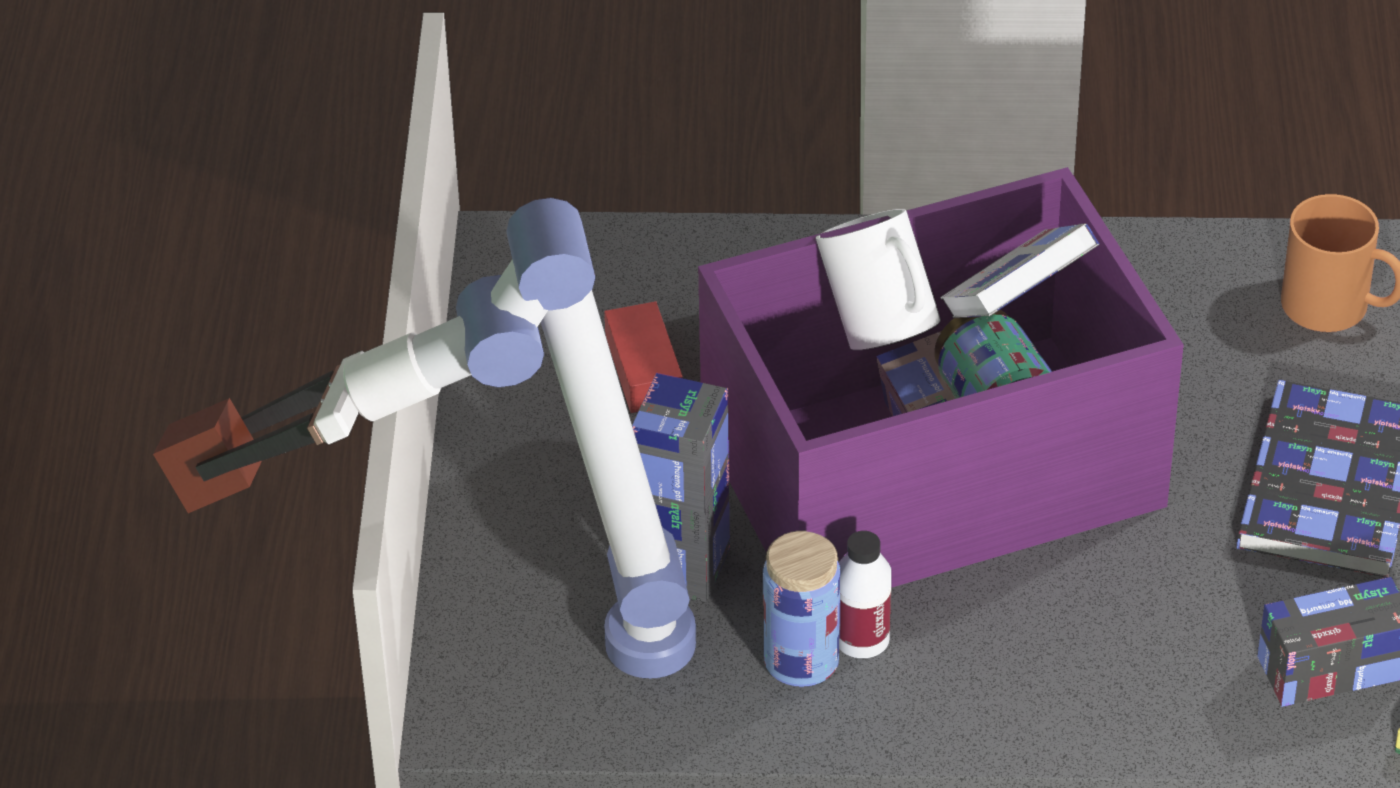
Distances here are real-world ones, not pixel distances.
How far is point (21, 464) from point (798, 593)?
1688 millimetres

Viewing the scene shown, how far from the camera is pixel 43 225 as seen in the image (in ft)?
17.325

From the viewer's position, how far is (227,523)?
16.073 feet

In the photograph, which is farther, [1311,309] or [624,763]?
[1311,309]

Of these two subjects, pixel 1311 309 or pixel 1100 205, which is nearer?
pixel 1311 309

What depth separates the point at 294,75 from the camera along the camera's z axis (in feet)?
17.994

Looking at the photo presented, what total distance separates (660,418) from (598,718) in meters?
0.284

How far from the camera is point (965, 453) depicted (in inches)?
143.90

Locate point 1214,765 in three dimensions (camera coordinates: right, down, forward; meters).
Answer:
(0.465, 0.336, 3.594)

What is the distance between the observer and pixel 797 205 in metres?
5.284

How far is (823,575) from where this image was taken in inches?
140.42

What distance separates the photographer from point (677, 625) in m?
3.675

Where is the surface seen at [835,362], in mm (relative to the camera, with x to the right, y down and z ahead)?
(132, -31, 3887)

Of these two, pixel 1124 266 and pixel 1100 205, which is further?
pixel 1100 205

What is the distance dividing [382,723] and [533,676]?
191 mm

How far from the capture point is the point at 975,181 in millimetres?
4761

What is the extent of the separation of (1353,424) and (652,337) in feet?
2.266
